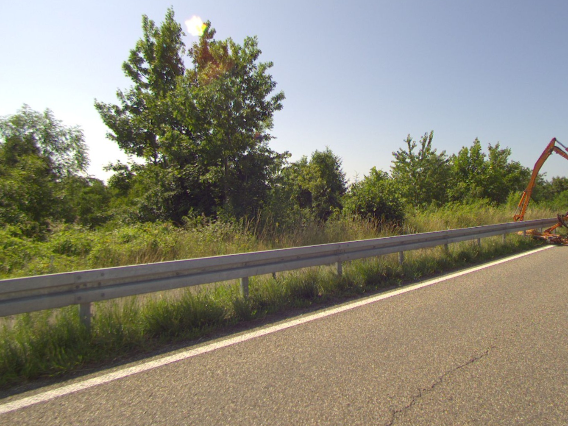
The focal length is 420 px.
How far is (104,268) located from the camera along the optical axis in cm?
779

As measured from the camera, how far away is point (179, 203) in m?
18.0

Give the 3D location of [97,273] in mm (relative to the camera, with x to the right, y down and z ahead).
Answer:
(-3307, 1019, 7638)

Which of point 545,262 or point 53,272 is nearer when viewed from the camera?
point 53,272

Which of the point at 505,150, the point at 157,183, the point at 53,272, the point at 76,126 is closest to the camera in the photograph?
the point at 53,272

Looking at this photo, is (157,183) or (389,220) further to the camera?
(157,183)

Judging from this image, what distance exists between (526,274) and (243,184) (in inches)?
396

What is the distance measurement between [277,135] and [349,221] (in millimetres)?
4761

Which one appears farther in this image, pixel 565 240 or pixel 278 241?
pixel 565 240

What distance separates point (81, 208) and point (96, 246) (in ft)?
117

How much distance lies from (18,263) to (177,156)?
10.6 metres

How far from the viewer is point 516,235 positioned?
13.9 m

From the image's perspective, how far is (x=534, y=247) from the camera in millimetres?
12329

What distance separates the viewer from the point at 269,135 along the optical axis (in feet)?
56.3

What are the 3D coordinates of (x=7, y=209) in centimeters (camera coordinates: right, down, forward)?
(-792, -12, 1237)

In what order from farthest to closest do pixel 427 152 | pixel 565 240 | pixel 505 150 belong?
pixel 505 150
pixel 427 152
pixel 565 240

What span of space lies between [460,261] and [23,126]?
14.3 metres

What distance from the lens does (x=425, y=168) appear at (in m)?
24.5

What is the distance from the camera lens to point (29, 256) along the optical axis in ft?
24.6

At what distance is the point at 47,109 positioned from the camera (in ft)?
50.7

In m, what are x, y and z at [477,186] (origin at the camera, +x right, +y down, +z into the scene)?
(14.92, -1.94, 31.88)

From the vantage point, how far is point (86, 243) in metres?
8.36

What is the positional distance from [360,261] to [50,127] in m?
12.9
